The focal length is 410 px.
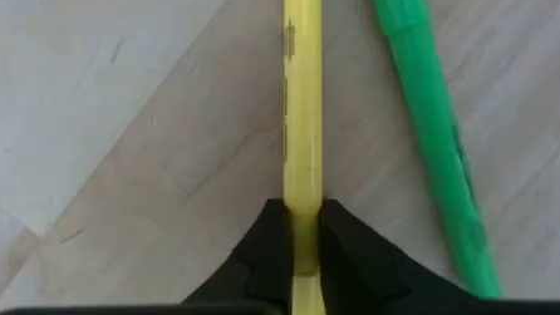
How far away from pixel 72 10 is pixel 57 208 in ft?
0.16

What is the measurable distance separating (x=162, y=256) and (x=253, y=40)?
6.0cm

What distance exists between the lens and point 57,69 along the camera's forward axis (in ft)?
0.31

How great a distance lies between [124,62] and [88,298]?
0.208 feet

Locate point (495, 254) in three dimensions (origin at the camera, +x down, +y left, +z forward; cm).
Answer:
(2.6, -5.7, 11.2)

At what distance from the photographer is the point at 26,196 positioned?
101 mm

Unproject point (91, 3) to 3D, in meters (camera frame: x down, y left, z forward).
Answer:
(-0.037, 0.045, 0.093)

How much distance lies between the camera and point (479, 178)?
10.7 centimetres

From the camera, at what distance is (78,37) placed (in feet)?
0.31

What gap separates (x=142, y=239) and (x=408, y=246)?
0.230ft

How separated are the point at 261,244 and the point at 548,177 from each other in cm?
7.9

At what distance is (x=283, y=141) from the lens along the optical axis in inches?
4.00

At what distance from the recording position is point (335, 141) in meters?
0.10

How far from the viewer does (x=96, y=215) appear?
0.10m

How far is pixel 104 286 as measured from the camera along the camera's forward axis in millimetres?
107

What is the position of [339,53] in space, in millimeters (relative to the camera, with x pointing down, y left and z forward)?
(-25, -14, 99)

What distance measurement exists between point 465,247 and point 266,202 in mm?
52

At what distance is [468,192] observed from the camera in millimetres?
103
